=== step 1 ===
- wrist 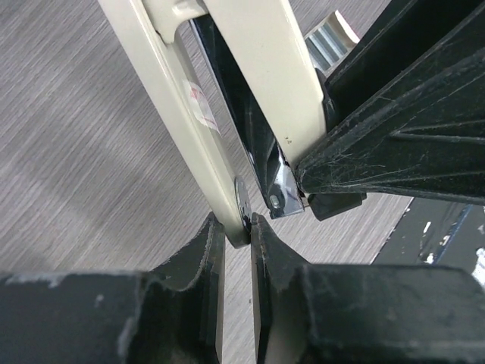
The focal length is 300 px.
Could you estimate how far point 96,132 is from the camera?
245 mm
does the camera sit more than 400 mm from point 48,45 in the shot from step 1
No
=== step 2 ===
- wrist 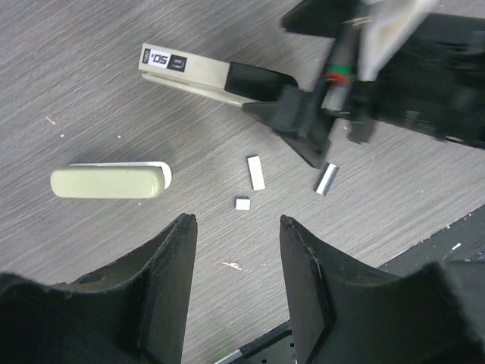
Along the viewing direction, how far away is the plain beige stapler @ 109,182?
266 mm
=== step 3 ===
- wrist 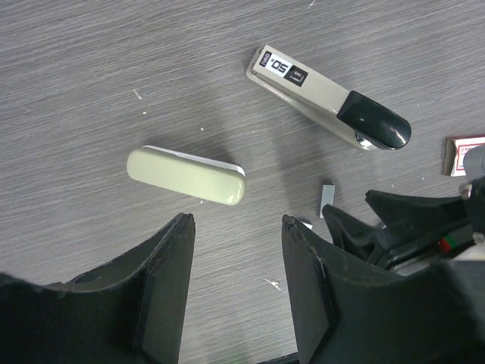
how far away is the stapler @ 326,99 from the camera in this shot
244 mm
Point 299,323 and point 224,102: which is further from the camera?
Point 224,102
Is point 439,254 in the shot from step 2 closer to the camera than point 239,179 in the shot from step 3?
No
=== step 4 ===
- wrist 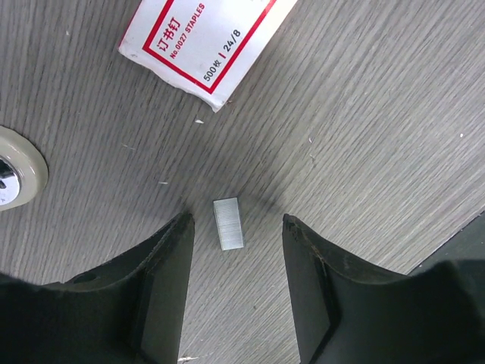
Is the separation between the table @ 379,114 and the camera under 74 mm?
No
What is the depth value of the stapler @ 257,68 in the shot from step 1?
92 mm
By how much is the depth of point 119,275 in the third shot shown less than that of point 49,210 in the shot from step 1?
162 mm
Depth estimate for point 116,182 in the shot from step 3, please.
293 mm
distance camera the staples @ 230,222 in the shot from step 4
156 mm
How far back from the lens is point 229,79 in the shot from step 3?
279 mm
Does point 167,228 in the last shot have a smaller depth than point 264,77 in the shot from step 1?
No
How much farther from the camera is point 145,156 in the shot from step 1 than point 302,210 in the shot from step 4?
95 mm
